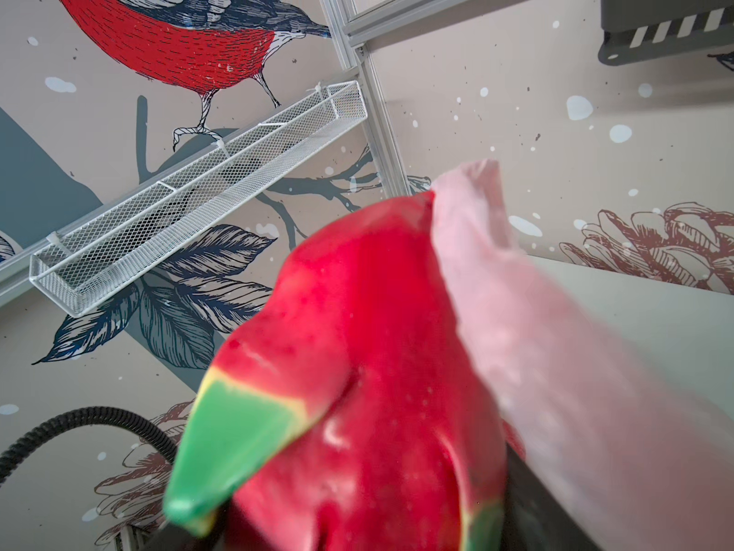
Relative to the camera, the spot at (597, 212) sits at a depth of 0.475m.
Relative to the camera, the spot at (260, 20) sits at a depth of 0.464m.
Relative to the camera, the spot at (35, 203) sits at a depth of 0.352m.
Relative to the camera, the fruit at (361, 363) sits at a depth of 0.064m.
